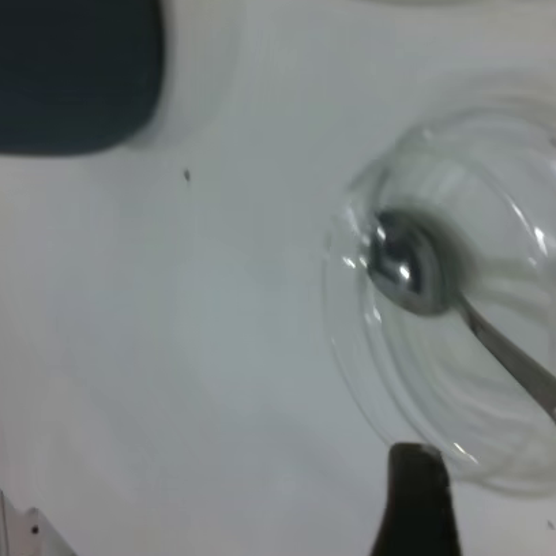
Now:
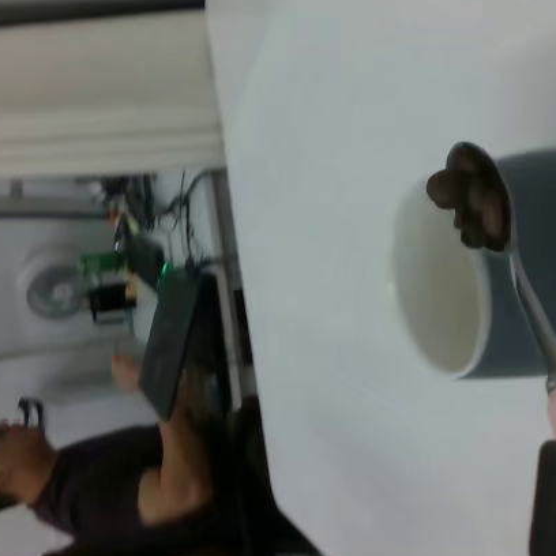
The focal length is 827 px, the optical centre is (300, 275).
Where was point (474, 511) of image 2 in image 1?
[46, 341]
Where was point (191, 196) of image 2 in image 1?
out of view
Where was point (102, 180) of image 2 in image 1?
out of view
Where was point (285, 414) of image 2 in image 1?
out of view
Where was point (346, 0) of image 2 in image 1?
out of view
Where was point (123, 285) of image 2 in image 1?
out of view
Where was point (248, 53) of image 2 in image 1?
out of view
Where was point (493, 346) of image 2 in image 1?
out of view
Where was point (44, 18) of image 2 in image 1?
out of view
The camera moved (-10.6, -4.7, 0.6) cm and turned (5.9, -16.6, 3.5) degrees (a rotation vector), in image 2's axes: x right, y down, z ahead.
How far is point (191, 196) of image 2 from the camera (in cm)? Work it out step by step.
Match in image 1: out of view, so can't triangulate
Depth ≈ 148.1 cm
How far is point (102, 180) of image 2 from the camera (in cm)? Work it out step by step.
Match in image 1: out of view, so can't triangulate
Depth ≈ 219.4 cm
